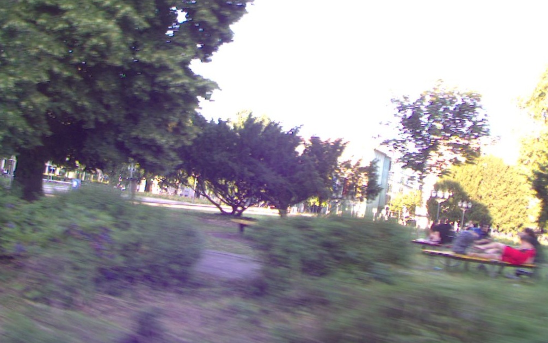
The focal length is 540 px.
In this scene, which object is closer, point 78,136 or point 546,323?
point 546,323

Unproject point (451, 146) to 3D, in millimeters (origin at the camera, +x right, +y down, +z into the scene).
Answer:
(7073, -917, 22227)

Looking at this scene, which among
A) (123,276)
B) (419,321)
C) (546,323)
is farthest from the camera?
(123,276)

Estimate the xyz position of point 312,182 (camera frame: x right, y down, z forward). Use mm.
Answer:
(1674, 491, 24459)

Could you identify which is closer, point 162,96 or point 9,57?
point 9,57

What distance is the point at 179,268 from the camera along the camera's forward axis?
6551mm

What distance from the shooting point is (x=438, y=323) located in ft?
13.9

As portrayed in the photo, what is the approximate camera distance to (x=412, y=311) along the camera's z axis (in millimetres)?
4070

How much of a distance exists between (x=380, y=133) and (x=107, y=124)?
14.4 m

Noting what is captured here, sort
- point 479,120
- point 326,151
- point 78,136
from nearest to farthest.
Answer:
point 78,136, point 479,120, point 326,151

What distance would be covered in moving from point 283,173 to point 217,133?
155 inches

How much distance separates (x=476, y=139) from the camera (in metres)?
22.4

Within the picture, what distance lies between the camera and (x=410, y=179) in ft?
76.7

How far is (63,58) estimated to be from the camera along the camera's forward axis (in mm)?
11006

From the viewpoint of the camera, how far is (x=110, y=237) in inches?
234

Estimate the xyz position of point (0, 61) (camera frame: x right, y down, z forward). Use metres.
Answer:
(-5.26, -2.04, 10.11)

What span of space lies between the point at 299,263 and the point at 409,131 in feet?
64.1

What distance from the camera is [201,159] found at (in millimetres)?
24364

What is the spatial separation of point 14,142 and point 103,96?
8.69 feet

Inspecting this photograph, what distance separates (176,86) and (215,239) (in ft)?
12.6

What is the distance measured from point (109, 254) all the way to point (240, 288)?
1692mm

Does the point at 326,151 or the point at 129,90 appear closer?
the point at 129,90

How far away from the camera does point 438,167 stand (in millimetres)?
23565
